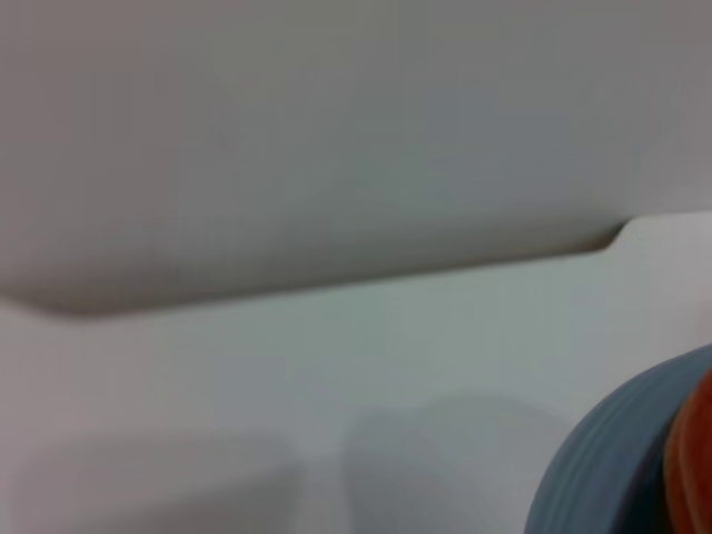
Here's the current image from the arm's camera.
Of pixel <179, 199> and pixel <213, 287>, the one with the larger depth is pixel <213, 287>.
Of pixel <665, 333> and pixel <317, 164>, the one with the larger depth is pixel <665, 333>.
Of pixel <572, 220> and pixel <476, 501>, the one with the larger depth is pixel <572, 220>.
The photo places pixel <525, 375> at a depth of 35.0 cm.
